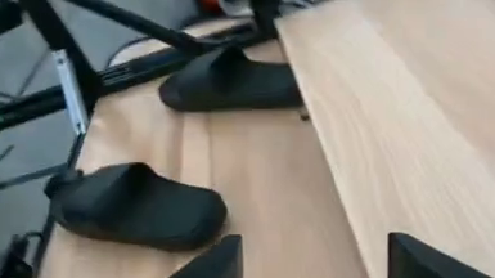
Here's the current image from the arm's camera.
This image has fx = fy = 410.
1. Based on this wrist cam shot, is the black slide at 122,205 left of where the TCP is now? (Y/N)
Y
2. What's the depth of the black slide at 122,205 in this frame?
I'd estimate 497 millimeters.
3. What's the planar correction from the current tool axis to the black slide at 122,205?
Move the gripper 193 millimeters to the left and 148 millimeters down.
